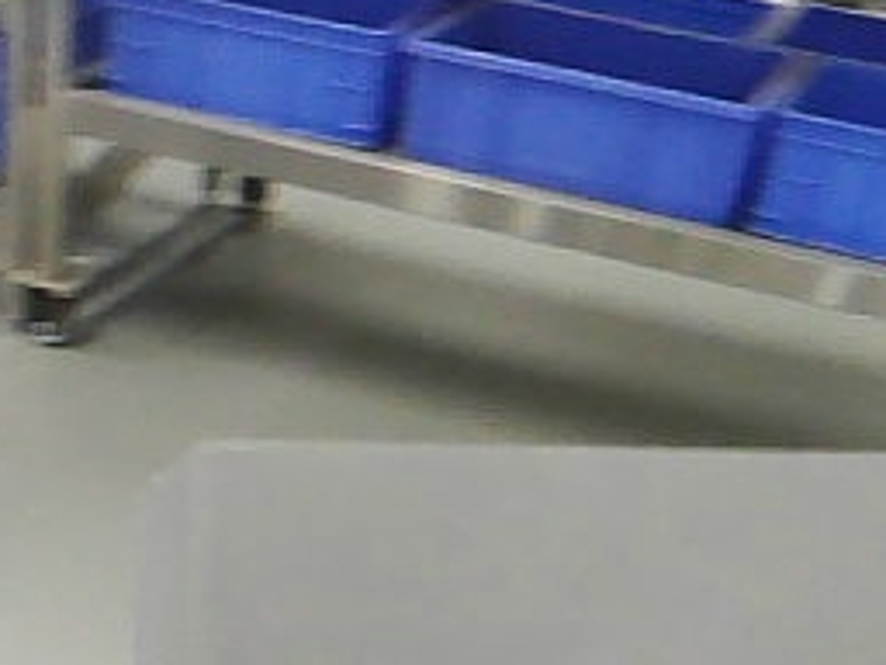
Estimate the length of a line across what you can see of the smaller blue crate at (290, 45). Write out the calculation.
True size ≈ 43.7 cm
Opposite edges: (102, 3), (395, 69)
Apparent size = √((395 - 102)² + (69 - 3)²) = 300 px
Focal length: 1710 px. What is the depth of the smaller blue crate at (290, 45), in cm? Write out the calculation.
Depth = focal length × true size / apparent size = 1710 × 43.7 / 300 = 249.1 cm
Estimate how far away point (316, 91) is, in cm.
234.6
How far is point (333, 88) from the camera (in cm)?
233.2
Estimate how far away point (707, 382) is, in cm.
275.7
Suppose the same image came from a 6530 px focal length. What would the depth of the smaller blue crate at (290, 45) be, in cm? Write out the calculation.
Depth = focal length × true size / apparent size = 6530 × 43.7 / 300 = 951.2 cm
